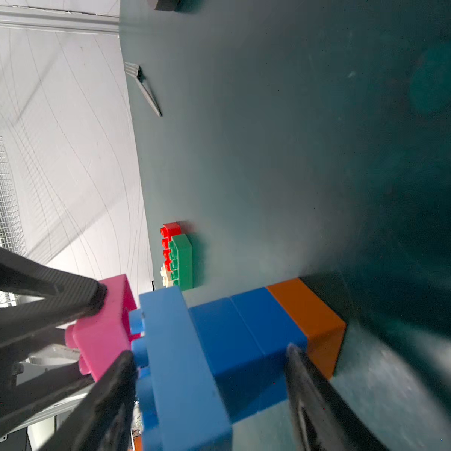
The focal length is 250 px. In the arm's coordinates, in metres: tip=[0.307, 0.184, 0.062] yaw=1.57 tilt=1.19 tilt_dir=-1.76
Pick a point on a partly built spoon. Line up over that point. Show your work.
Partly built spoon: pixel (232, 343)
Spot straight below the gripper: (318, 328)
Error right in the picture ≈ 0.004 m
Error up in the picture ≈ 0.011 m (as if seen from straight overhead; perspective puts the point's pixel below the landing spot)
Picture right, in the arm's axes = (cos(yaw), sin(yaw)) = (cos(1.57), sin(1.57)) = (0.001, 1.000)
Picture up, in the arm's axes = (-sin(yaw), cos(yaw)) = (-1.000, 0.001)
Move = error right × picture right + error up × picture up = 0.004 × (0.001, 1.000) + 0.011 × (-1.000, 0.001) = (-0.011, 0.004) m
Target = tip + move = (0.307, 0.184) + (-0.011, 0.004) = (0.296, 0.188) m
Distance to move = √((-0.011)² + 0.004²) = 0.012 m
Lined up to begin with (within 0.02 m)? 0.012 < 0.02, so yes
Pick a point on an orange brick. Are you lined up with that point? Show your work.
Orange brick: pixel (312, 315)
Spot straight below the gripper: (318, 328)
Error right in the picture ≈ 0.005 m (as if seen from straight overhead; perspective puts the point's pixel left of the landing spot)
Error up in the picture ≈ 0.012 m
Picture right, in the arm's axes = (cos(yaw), sin(yaw)) = (cos(1.57), sin(1.57)) = (0.001, 1.000)
Picture up, in the arm's axes = (-sin(yaw), cos(yaw)) = (-1.000, 0.001)
Move = error right × picture right + error up × picture up = 0.005 × (0.001, 1.000) + 0.012 × (-1.000, 0.001) = (-0.012, 0.005) m
Target = tip + move = (0.307, 0.184) + (-0.012, 0.005) = (0.295, 0.189) m
Distance to move = √((-0.012)² + 0.005²) = 0.013 m
Lined up (within 0.02 m)? 0.013 < 0.02, so yes
